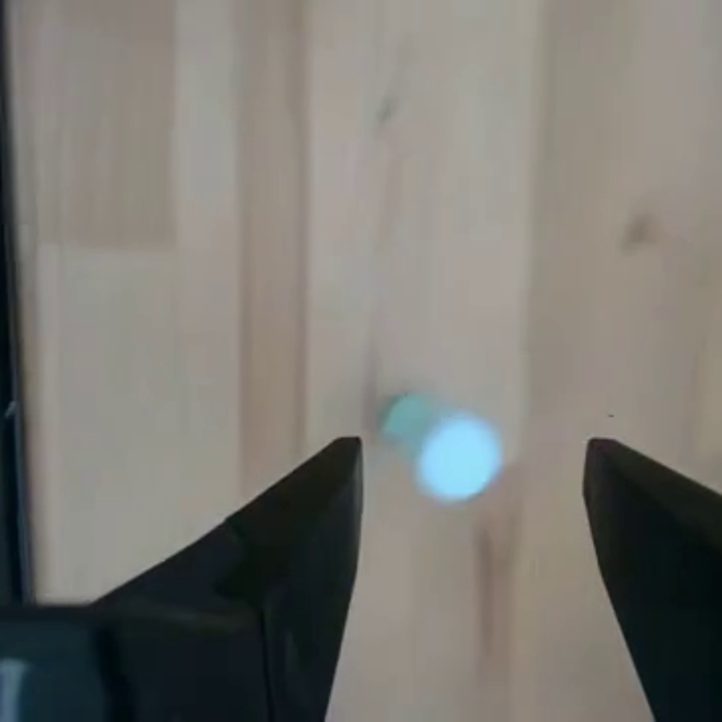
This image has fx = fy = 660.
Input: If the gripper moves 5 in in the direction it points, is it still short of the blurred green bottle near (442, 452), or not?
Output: No.
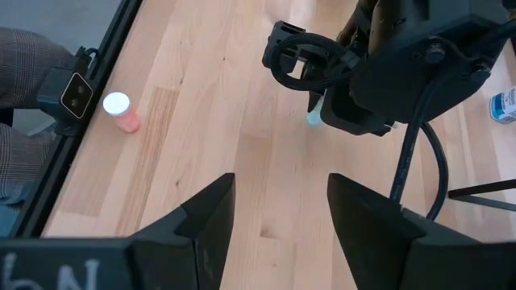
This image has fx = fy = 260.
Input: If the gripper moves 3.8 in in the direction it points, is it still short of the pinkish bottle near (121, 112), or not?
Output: Yes.
